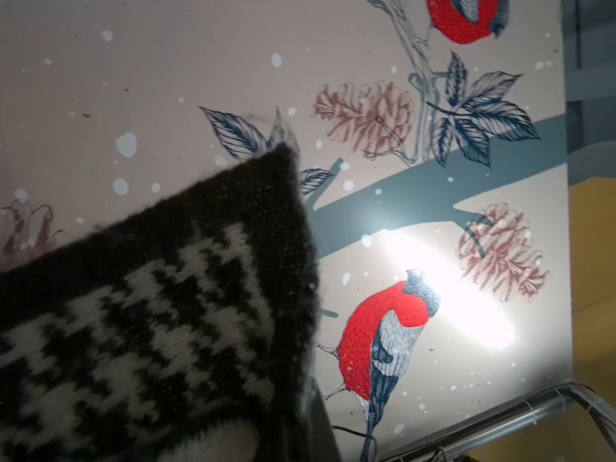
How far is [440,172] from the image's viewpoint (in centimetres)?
51.9

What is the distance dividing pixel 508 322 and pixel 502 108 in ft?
1.372

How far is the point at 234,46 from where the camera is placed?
15.95 inches

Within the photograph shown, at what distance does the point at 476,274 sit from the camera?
1.956ft

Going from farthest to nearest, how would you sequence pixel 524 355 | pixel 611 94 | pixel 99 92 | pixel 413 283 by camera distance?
pixel 611 94
pixel 524 355
pixel 413 283
pixel 99 92

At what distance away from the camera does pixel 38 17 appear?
1.171 feet

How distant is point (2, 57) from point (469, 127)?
27.74 inches

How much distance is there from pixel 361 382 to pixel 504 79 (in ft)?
1.953

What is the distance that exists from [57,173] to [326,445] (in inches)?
20.78

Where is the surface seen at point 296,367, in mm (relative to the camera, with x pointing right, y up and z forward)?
(-4, -44, 99)

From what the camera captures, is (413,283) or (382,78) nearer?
(382,78)

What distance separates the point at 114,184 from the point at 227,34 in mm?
271

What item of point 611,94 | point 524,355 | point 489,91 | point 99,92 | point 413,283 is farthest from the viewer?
point 611,94

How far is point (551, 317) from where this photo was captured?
0.661 metres

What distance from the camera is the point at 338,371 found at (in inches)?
24.01

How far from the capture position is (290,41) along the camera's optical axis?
16.39 inches

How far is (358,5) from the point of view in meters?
0.419

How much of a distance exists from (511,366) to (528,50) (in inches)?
23.97

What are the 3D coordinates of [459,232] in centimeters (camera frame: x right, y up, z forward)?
(28.6, -0.2, 56.2)

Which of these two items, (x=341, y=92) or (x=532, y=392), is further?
(x=532, y=392)

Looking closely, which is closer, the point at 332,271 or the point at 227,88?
the point at 227,88

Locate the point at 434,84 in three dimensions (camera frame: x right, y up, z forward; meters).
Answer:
(0.203, 0.222, 0.472)

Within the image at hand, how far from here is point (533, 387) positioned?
716 mm
